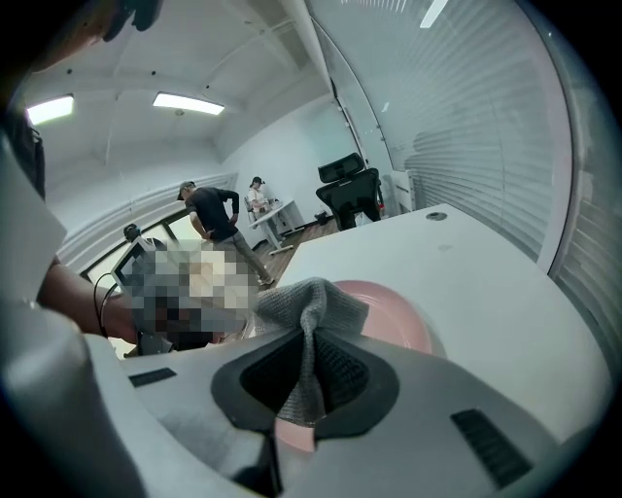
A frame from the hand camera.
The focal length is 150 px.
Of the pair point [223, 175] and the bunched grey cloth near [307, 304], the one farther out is point [223, 175].
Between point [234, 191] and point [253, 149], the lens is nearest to point [253, 149].
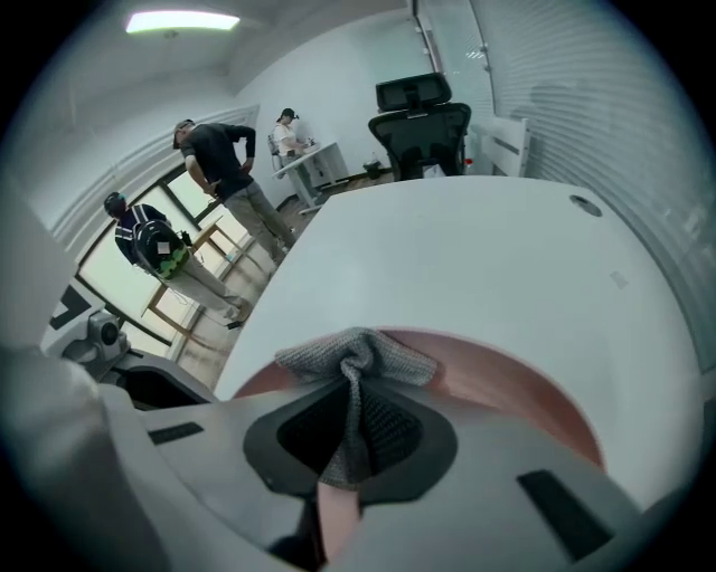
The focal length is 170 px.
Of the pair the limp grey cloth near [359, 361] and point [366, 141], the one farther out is point [366, 141].
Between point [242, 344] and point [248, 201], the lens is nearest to point [242, 344].
